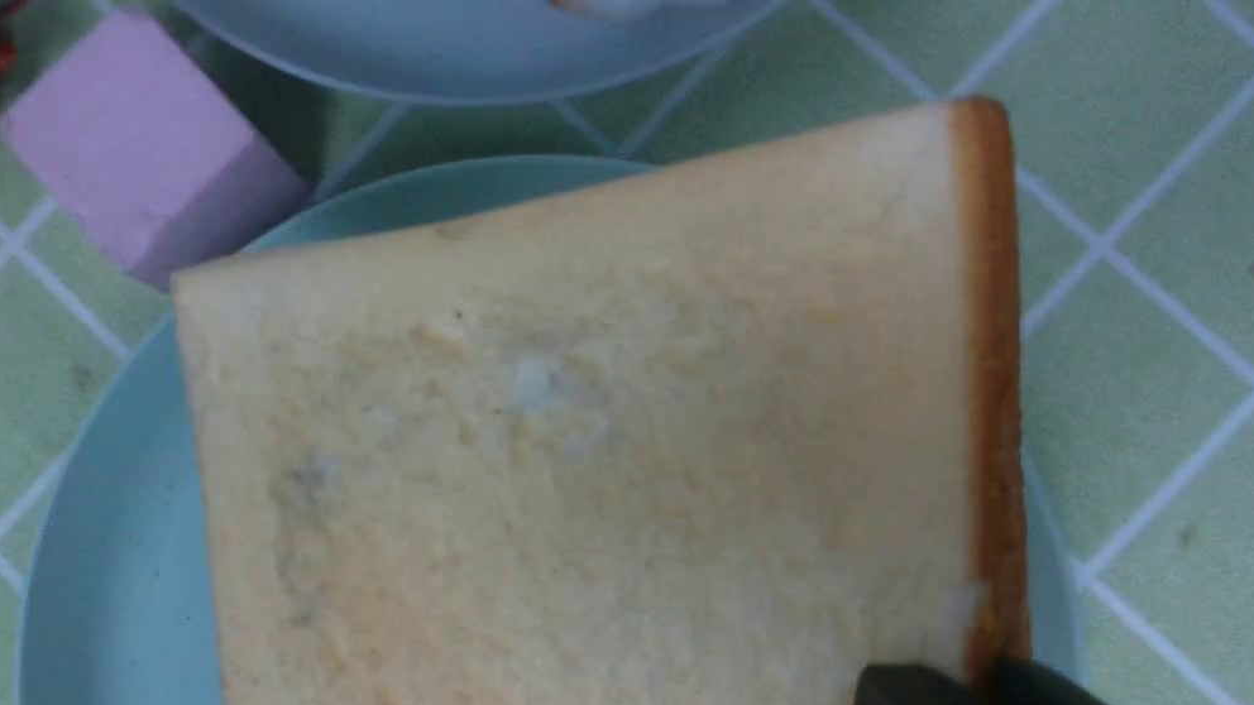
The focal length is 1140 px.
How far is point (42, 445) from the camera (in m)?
0.238
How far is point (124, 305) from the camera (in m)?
0.241
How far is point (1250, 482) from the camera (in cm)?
22.0
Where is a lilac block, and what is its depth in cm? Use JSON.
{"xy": [142, 153], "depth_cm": 19.5}
